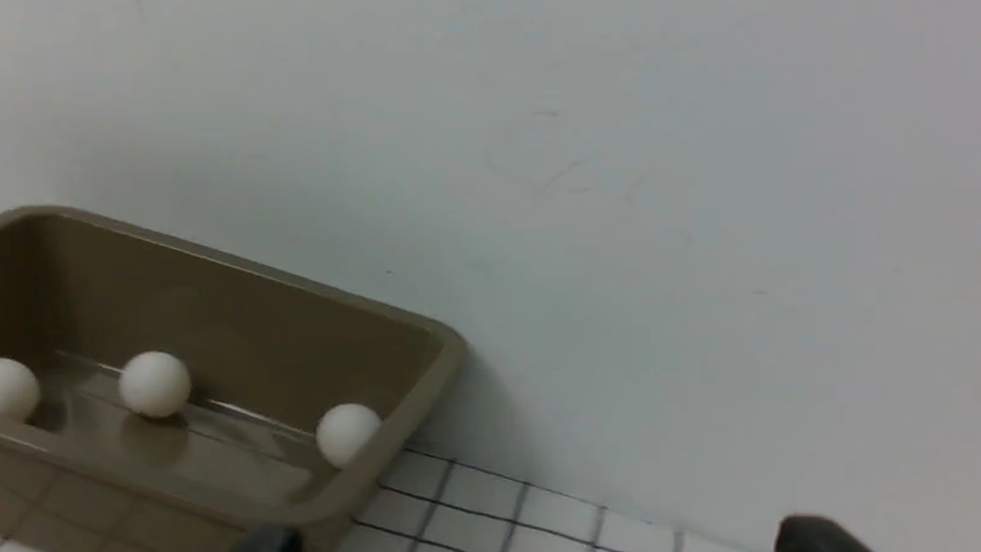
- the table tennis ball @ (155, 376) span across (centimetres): 4.2
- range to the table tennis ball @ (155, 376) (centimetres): 67.0
